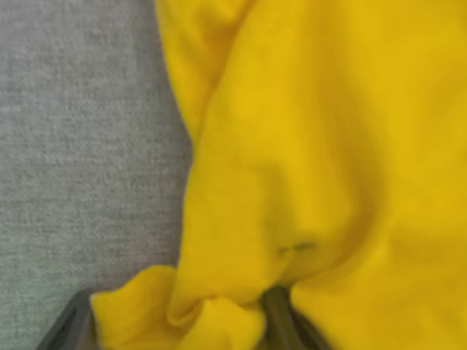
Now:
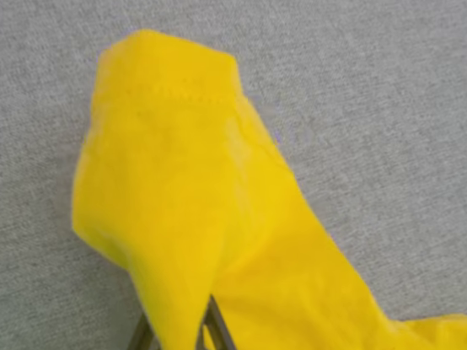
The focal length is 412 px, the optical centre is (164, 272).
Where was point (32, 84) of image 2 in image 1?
out of view
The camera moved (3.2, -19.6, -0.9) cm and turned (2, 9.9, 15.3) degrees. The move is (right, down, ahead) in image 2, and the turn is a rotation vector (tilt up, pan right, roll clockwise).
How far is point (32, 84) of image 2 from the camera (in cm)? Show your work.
Same point in image 1: out of view, so can't triangulate
Depth ≈ 14.2 cm
